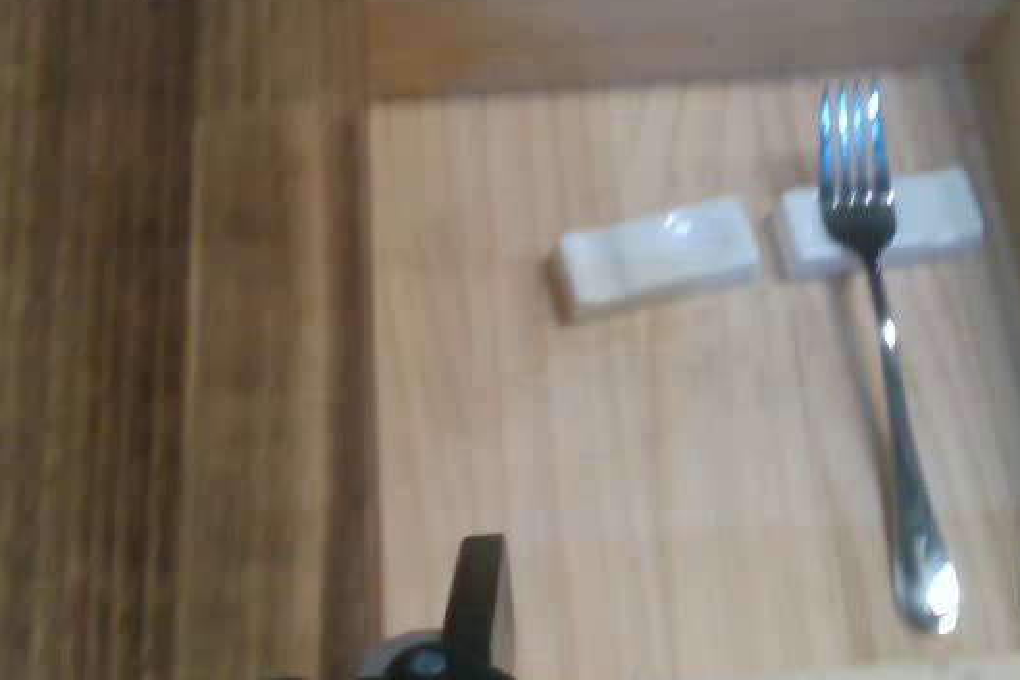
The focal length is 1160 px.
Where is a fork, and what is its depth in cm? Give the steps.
Position in the image: (859, 210)
Endpoints: (839, 85), (928, 631)
Size in the image = √((928 - 839)² + (631 - 85)²) = 553 px
True size ≈ 22.7 cm
Depth = focal length × true size / size in the image = 1160 × 22.7 / 553 = 47.6 cm
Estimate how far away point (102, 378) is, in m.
0.321
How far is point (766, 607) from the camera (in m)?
0.411
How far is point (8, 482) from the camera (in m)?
0.309
